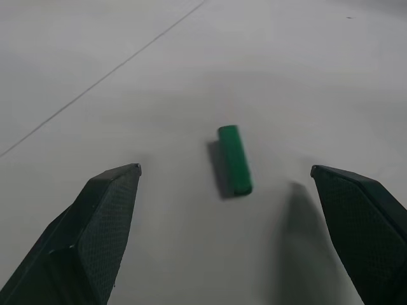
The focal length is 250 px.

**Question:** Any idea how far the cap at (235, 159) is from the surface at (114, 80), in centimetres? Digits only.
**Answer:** 11.2

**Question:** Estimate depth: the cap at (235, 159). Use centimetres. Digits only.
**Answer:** 11.0

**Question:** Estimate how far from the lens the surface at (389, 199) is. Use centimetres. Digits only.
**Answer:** 6.5

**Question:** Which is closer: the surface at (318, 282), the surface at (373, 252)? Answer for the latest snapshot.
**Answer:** surface at (373, 252)

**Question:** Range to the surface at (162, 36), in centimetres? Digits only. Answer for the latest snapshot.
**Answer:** 20.1

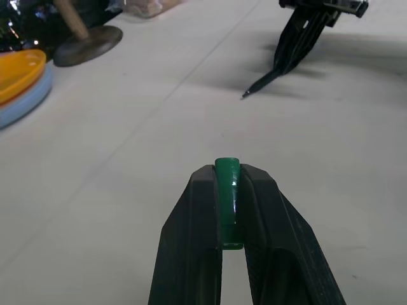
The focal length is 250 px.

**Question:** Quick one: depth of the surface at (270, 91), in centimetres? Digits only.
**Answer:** 29.3

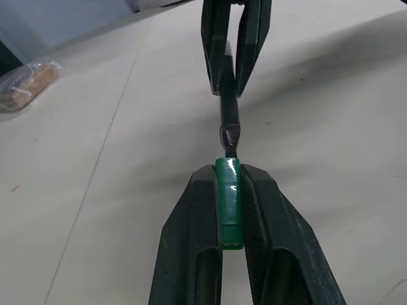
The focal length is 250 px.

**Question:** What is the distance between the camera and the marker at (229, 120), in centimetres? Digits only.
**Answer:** 11.8

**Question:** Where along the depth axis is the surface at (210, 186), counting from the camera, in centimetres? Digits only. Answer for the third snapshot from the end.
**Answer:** 11.5

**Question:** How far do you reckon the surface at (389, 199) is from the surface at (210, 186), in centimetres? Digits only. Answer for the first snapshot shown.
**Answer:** 6.7

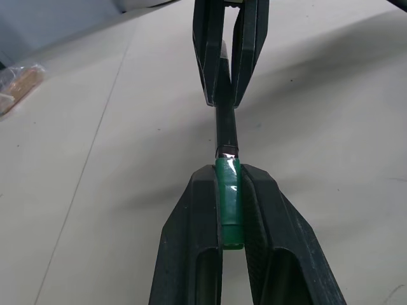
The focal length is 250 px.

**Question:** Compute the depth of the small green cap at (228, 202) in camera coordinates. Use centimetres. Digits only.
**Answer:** 8.6

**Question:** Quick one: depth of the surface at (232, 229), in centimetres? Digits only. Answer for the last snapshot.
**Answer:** 8.2

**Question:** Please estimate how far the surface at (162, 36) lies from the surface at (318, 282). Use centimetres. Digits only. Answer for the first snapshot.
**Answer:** 19.3

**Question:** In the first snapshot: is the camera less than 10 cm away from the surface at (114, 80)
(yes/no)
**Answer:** No

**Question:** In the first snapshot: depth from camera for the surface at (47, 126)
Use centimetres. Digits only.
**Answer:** 15.3

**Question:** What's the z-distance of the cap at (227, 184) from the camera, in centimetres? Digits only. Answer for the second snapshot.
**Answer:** 8.8

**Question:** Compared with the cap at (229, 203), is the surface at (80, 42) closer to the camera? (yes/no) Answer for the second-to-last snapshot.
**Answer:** No

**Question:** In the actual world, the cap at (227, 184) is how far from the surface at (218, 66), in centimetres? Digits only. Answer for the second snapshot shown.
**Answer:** 31.4

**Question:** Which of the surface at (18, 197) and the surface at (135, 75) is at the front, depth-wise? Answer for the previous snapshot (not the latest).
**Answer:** surface at (18, 197)

